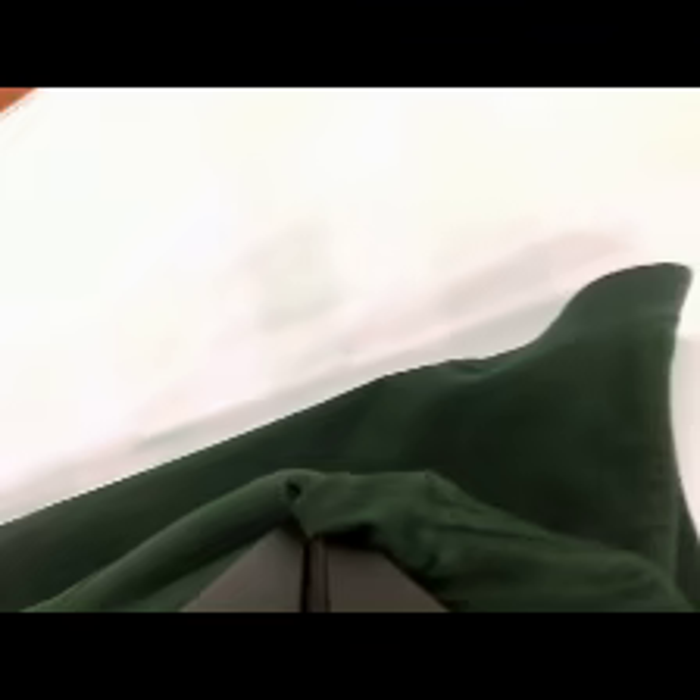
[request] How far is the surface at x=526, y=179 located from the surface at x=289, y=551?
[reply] about 0.165 m
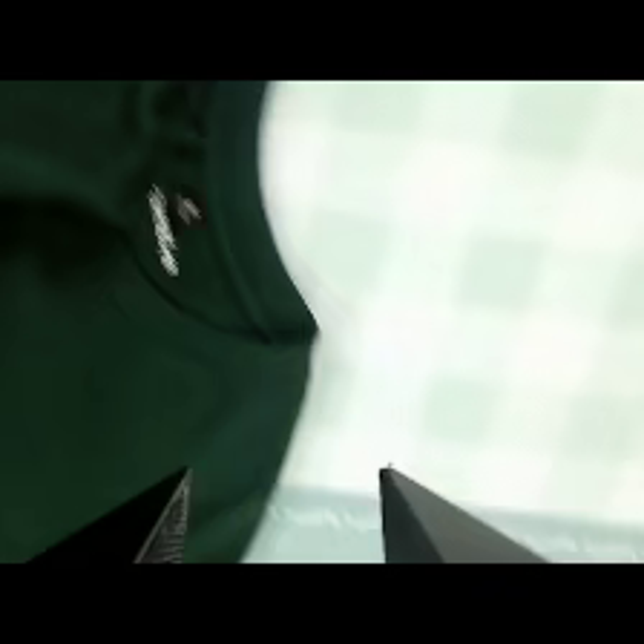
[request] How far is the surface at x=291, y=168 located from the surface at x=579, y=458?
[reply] about 0.230 m
